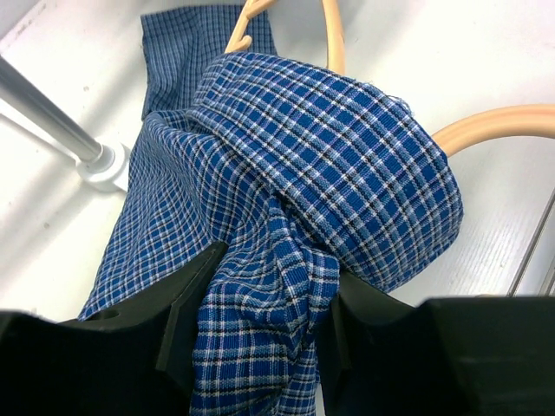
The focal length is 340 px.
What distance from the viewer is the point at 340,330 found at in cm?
8.2

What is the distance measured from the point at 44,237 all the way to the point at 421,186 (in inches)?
16.48

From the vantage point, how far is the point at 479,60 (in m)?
0.408

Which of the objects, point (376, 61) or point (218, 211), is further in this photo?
point (376, 61)

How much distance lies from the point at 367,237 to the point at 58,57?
524 millimetres

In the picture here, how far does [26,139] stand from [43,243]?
0.142 metres

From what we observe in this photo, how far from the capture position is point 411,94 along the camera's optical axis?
0.400 metres

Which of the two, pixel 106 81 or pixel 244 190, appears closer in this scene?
pixel 244 190

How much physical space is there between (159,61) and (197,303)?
1.238 feet

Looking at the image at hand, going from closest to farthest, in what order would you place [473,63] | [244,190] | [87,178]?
[244,190] → [87,178] → [473,63]

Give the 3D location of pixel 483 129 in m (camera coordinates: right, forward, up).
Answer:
(0.059, 0.096, 0.023)

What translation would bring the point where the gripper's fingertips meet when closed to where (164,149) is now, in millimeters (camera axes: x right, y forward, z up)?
(-46, 1, 43)

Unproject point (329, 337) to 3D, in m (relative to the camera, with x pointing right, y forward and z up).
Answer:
(0.014, 0.093, -0.036)

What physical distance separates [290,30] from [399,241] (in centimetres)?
41.1

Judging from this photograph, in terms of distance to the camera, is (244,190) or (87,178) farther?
(87,178)

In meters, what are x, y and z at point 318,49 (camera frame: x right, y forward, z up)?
(0.050, 0.423, 0.202)

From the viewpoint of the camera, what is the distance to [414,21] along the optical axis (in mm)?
428

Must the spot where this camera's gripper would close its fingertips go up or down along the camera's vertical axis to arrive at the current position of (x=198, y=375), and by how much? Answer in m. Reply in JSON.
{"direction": "down", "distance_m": 0.028}

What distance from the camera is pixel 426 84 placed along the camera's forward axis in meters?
0.402

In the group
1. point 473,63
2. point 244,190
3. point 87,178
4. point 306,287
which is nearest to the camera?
point 306,287

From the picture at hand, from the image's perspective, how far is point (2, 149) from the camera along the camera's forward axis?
413 mm

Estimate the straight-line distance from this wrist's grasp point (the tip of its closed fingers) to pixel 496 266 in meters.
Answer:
0.297

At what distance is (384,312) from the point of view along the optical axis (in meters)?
0.071

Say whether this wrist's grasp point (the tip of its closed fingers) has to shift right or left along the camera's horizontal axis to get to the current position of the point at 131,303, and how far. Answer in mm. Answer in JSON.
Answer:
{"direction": "left", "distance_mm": 31}

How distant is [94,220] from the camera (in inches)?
14.92

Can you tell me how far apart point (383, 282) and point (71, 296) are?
0.363 metres

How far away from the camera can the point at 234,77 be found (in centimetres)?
13.1
